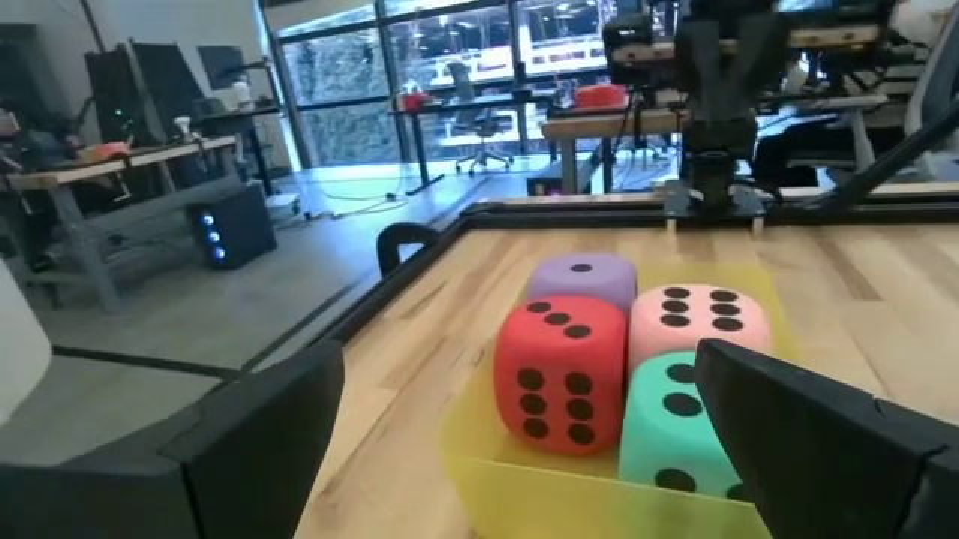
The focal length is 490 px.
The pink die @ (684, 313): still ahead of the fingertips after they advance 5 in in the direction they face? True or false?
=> true
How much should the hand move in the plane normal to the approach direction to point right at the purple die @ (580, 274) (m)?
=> Move 0.064 m right and 0.073 m down.
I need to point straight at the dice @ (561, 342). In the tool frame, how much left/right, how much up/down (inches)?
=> In the gripper's own frame, pointing the fingers straight at the dice @ (561, 342) calls for a shift of 1.4 in right and 3.2 in down.
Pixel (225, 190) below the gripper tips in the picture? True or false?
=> False.
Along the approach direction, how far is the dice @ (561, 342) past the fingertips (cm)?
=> 16.2 cm along the approach axis.
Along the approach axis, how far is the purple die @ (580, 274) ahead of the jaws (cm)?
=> Roughly 25.7 cm ahead of the tips.
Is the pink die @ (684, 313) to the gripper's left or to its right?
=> Pretty sure it's right.
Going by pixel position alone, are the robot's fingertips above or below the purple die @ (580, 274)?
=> The robot's fingertips appear below the purple die @ (580, 274) in the photo.
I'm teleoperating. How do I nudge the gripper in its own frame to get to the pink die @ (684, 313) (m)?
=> Shift 0.115 m right, 0.071 m down and 0.180 m forward.
